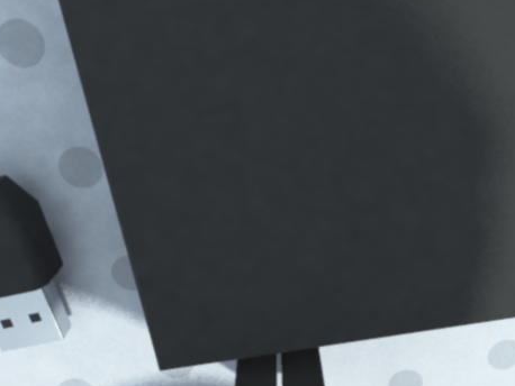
Does the direction the gripper faces take it within 40 mm of the point at 64,81? Return a boolean. Answer: false
How would you describe where the USB stick located at 0,259 is, relative to the fingers, on all three gripper axes? Answer: left: 46 mm; up: 26 mm; back: 4 mm
gripper pushed 20 mm where it points... still short of the point at 80,279? Return a boolean. Answer: false
Approach-axis distance from fingertips to the point at 64,81, please. Answer: 7 mm
Which direction, left or right, aligns the end effector with the box located at 363,128? Answer: right
From the wrist cam's point of view, where is the point at 80,279 relative to the gripper's aim, horizontally and vertically? Answer: left: 38 mm; up: 16 mm
